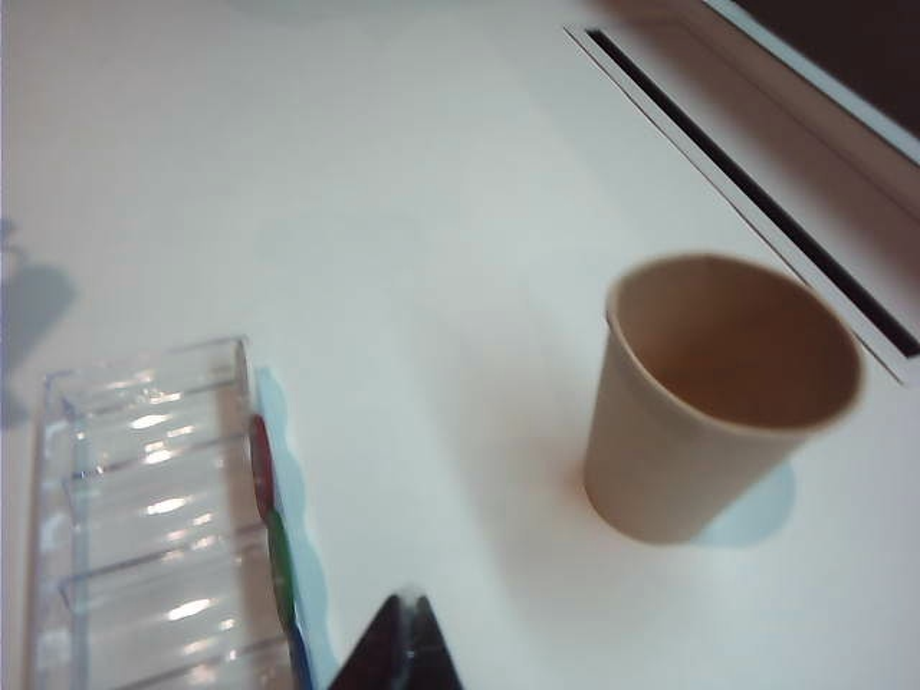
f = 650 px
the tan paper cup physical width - 9.9 centimetres.
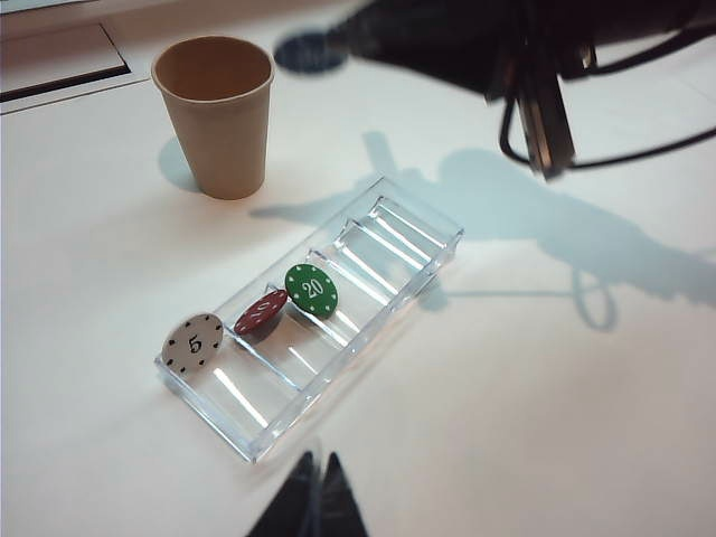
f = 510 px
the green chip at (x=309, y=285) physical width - 3.8 centimetres.
